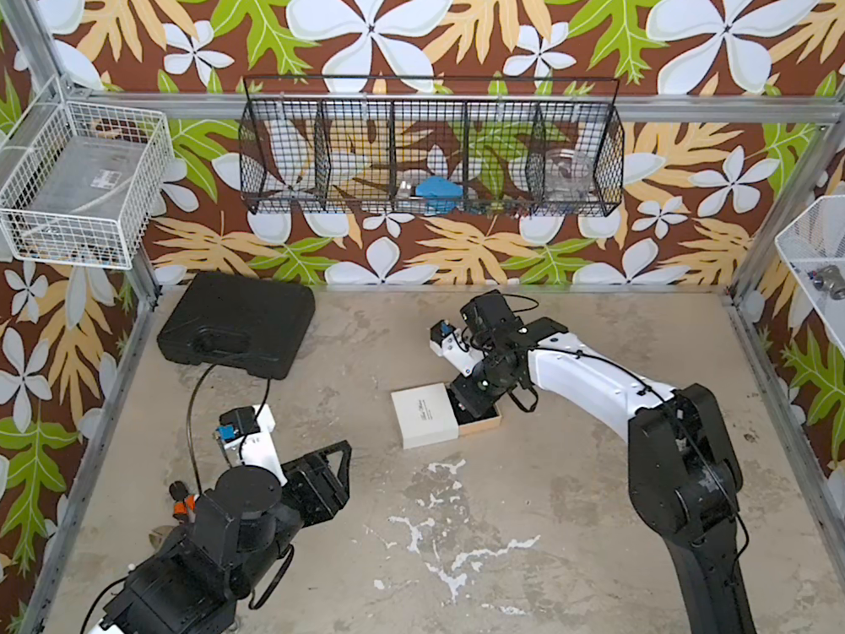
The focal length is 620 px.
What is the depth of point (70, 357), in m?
0.996
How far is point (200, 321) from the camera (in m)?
1.098
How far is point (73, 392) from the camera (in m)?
1.004
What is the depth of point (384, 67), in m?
0.915
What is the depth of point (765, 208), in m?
1.122
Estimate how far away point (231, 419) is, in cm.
63.3
